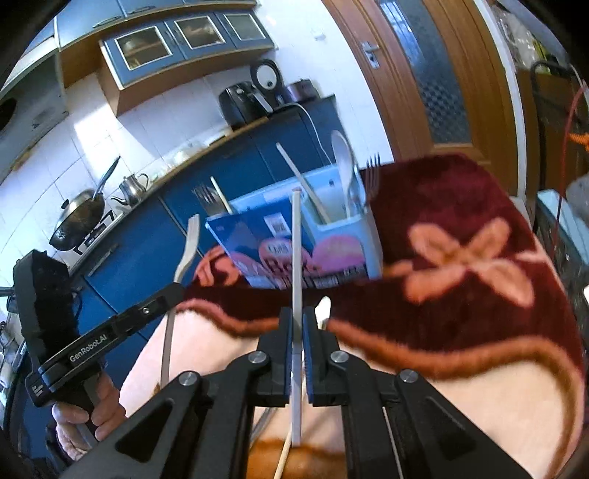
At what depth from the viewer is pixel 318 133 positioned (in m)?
1.167

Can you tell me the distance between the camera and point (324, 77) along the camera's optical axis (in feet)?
3.713

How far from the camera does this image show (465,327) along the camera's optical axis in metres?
0.140

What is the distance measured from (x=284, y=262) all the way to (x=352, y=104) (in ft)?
4.659

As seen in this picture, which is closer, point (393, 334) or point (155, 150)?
point (393, 334)

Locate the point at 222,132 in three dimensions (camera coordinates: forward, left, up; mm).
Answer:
(1002, 379, 641)

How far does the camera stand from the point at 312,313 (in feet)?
0.385

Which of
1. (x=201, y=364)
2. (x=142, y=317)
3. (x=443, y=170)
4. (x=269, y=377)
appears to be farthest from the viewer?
(x=443, y=170)

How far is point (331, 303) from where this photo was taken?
0.231 m

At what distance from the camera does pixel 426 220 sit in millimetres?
256

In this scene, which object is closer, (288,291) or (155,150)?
(288,291)

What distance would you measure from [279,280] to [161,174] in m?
0.958

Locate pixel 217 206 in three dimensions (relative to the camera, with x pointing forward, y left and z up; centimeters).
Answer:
(29.1, 10.7, 6.7)

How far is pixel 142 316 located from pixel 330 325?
0.168 metres

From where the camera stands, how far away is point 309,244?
0.718 feet

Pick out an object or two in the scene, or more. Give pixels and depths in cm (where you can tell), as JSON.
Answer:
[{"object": "wooden stick", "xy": [283, 457]}, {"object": "white spoon", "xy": [344, 158], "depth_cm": 20.3}, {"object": "pale chopstick", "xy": [296, 251]}, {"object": "metal fork", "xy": [372, 172]}]

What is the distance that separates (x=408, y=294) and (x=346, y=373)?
152mm

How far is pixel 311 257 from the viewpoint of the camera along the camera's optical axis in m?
0.227
